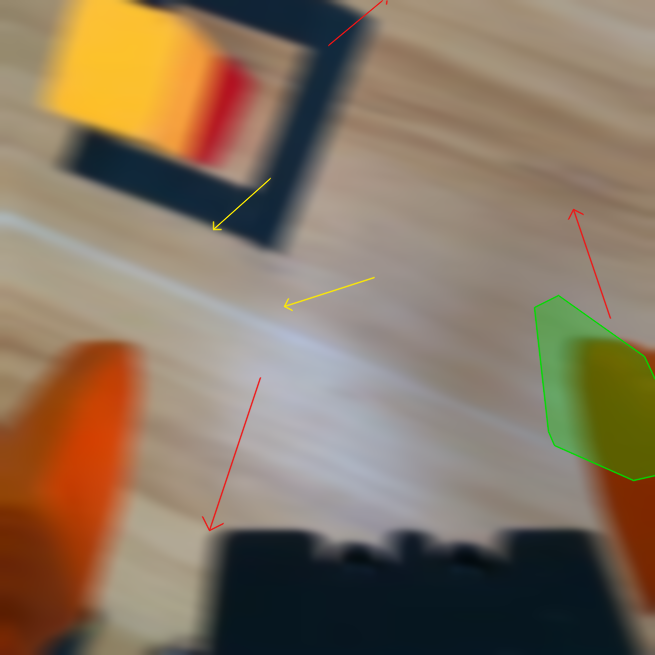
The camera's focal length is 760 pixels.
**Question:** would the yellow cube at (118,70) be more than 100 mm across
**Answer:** No

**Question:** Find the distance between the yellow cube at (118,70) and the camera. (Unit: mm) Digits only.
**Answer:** 238

